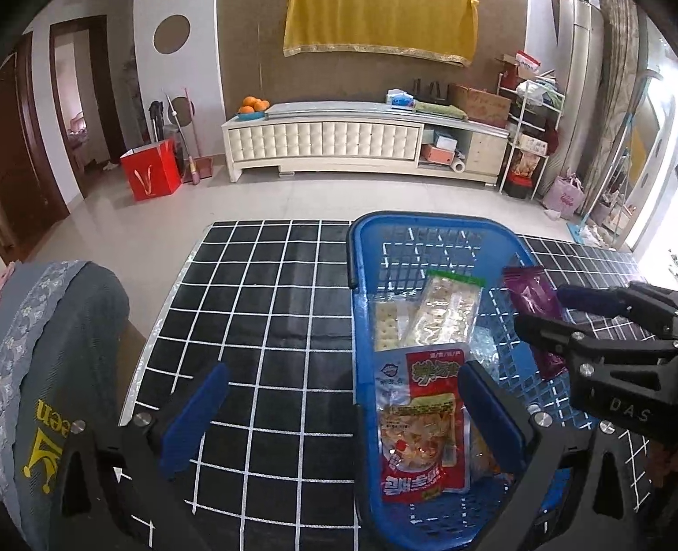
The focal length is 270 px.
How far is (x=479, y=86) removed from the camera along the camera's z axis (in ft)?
4.38

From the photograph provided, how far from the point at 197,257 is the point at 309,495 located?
0.38 m

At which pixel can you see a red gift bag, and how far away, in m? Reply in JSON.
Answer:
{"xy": [150, 168], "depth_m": 1.335}

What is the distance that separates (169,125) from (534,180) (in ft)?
8.51

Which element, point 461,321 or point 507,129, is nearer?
point 461,321

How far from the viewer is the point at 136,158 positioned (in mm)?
1253

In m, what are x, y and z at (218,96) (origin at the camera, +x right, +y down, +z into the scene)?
(-0.829, -1.236, 1.430)

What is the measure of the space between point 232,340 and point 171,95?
201.5 centimetres

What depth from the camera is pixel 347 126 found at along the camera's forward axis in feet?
4.38

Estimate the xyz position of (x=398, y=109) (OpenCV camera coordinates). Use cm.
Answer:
(34.0, -95.5, 131.7)

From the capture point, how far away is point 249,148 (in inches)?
55.60

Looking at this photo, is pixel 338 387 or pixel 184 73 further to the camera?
pixel 184 73

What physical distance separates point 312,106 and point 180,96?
99.9 centimetres

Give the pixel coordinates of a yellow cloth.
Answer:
[381,20]

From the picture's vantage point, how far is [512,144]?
1.30 metres

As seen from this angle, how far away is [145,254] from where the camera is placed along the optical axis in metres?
1.10

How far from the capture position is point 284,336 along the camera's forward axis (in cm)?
30.5

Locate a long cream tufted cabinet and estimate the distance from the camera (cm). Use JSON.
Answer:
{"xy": [323, 140], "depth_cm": 139.5}

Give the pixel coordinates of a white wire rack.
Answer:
(528, 131)

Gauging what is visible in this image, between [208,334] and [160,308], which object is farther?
[160,308]

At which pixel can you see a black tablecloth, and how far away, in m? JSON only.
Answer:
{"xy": [266, 320], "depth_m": 0.320}

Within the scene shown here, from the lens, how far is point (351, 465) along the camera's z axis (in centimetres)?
20.4
